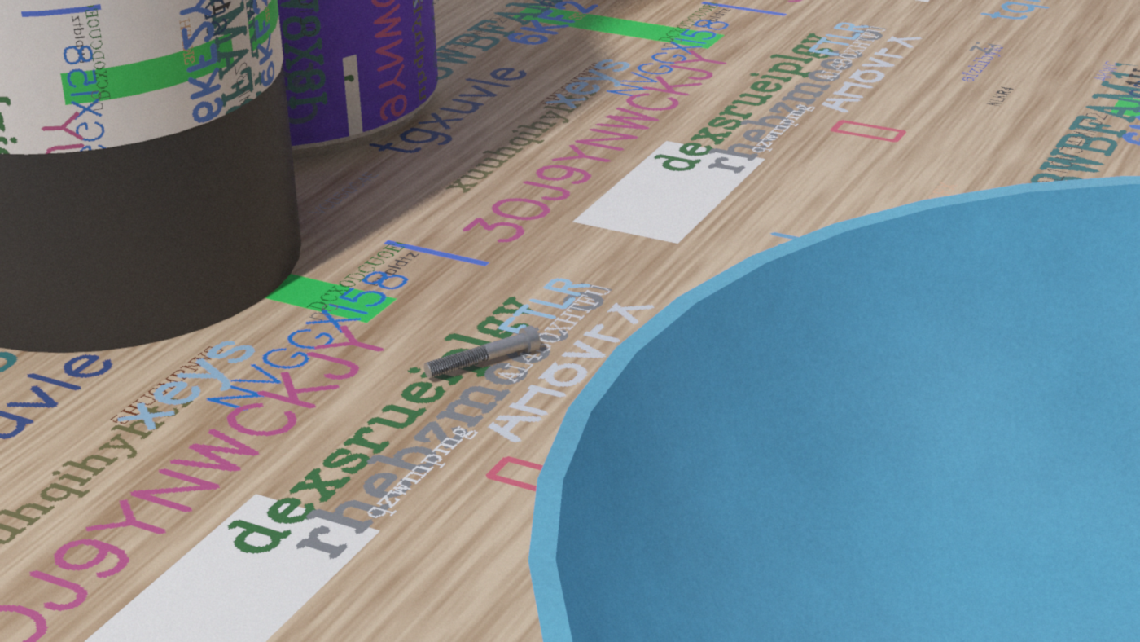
Q: Which one's nearer, the spot at pixel (149, 556) or the bolt at (485, 352)?
A: The spot at pixel (149, 556).
Q: How far do you reckon the bolt at (485, 352) is from the spot at pixel (524, 460)?
A: 3.2 cm.
Q: Depth comparison between the spot at pixel (712, 263) and the spot at pixel (524, 460): which is farther?
A: The spot at pixel (712, 263).
Q: Measured from the camera, is the spot at pixel (778, 490) farther than the spot at pixel (392, 65)? True or false?
A: False.
Q: I'm checking: the spot at pixel (971, 90) further than 30 cm from the camera? True or false?
A: True.
Q: Find the real distance, not the image one, between the spot at pixel (971, 90) and the spot at pixel (778, 490).
A: 21.7 cm.
Q: Report the depth value at the spot at pixel (211, 35).
A: 34.3 cm.
Q: Judging from the image, how far is the spot at pixel (211, 35) from the spot at pixel (712, 263)?
A: 10.7 cm.
